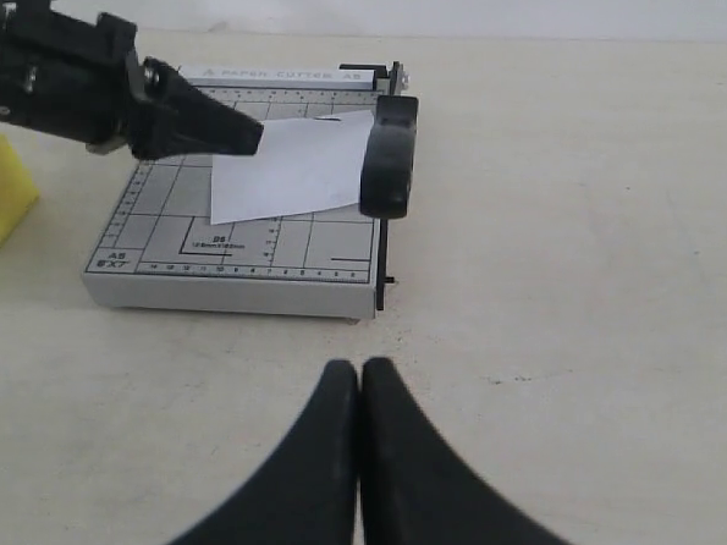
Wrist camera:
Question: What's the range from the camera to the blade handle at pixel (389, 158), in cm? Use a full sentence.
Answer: The depth of the blade handle at pixel (389, 158) is 22.8cm.

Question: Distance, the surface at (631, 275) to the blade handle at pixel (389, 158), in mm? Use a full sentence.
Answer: Between the surface at (631, 275) and the blade handle at pixel (389, 158), the distance is 245mm.

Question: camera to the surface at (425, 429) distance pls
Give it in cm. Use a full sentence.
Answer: The depth of the surface at (425, 429) is 9.0cm.

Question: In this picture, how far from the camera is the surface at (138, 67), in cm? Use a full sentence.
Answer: The z-distance from the camera to the surface at (138, 67) is 31.8cm.

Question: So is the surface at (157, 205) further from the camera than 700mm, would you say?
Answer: No.

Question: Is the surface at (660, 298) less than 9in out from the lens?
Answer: No.

